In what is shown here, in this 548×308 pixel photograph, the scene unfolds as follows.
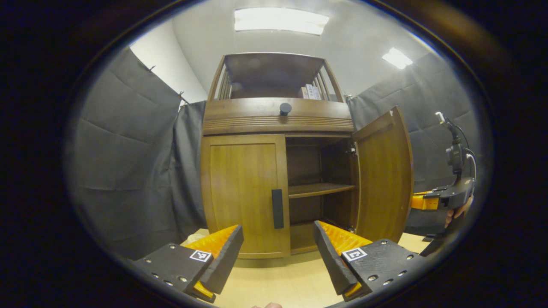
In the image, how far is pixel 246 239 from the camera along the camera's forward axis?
1.709 ft

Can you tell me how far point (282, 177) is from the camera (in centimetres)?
60.8

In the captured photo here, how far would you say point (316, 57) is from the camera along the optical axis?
621 millimetres

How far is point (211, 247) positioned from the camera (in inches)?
3.18

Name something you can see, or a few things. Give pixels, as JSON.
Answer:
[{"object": "black vertical handle", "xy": [277, 208]}, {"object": "round black drawer knob", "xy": [285, 108]}, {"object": "shelf", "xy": [319, 189]}]
